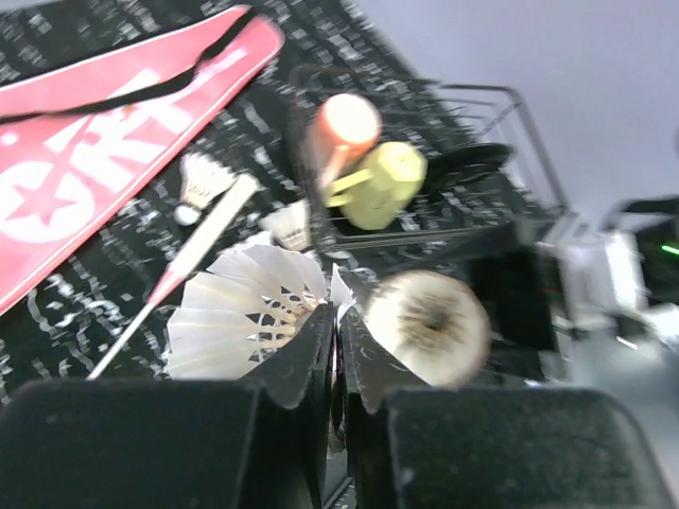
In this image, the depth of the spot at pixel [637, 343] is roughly 23 cm.
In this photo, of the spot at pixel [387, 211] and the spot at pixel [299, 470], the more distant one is the spot at pixel [387, 211].
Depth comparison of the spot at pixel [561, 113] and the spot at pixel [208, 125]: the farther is the spot at pixel [561, 113].
